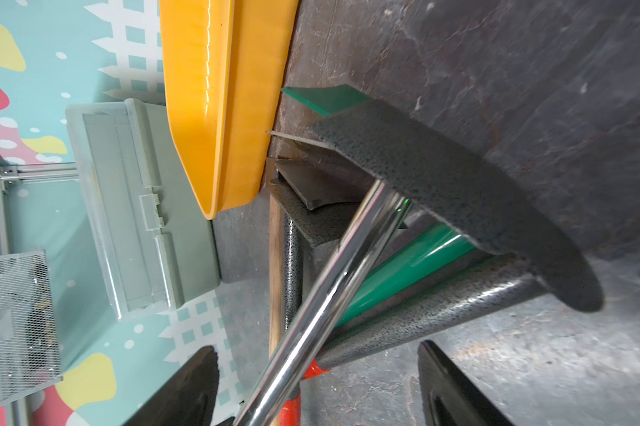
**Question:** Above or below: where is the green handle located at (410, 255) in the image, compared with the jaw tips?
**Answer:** above

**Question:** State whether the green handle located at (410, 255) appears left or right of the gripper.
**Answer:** right

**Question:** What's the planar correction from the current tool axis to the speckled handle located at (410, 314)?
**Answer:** right: 57 millimeters, then down: 29 millimeters

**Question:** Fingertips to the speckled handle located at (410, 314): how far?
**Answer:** 82 millimeters

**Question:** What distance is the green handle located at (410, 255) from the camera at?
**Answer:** 158 millimeters

